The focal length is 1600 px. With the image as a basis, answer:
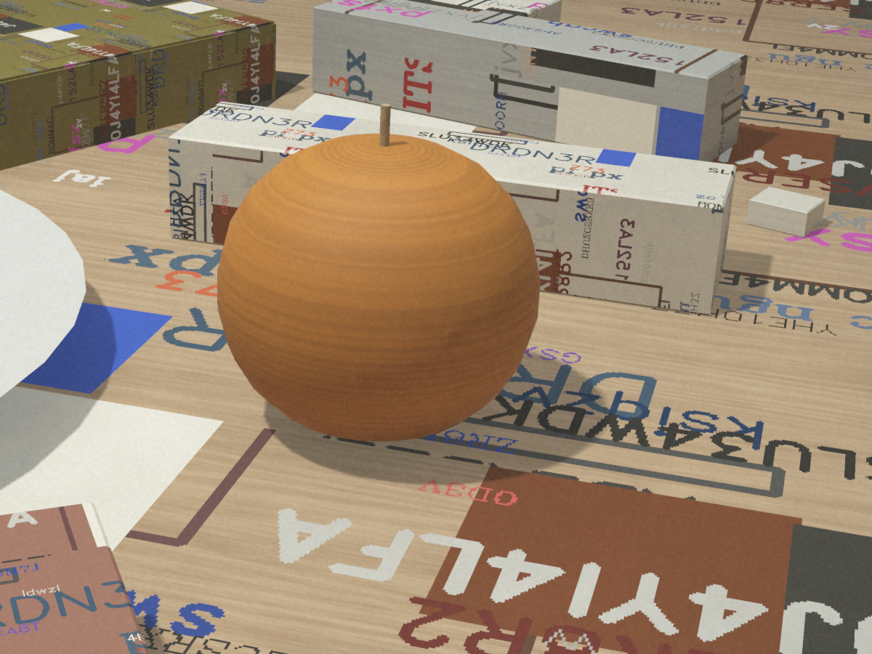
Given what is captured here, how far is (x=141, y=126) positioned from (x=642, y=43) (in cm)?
20.9

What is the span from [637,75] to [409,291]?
0.29 m

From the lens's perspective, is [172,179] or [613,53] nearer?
[172,179]

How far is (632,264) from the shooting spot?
50.1 centimetres

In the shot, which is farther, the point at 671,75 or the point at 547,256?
the point at 671,75

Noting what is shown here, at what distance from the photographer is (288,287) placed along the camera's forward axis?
0.38 metres

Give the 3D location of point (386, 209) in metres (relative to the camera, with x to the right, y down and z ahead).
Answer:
(-0.012, -0.027, 0.374)

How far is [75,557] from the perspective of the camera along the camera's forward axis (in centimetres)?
30.3

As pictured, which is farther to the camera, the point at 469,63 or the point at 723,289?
the point at 469,63

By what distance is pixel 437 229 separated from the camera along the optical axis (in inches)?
14.78

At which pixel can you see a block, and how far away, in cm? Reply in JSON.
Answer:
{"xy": [785, 211], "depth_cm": 57.1}

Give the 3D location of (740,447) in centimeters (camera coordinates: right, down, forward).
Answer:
(8.0, 3.2, 42.1)

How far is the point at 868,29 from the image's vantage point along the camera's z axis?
0.89 metres

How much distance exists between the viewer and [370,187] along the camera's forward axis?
379mm

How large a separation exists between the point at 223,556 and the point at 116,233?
0.21m

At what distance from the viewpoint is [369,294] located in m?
0.37

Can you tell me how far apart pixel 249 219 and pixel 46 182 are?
222 millimetres

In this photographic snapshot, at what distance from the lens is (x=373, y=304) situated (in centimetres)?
37.0
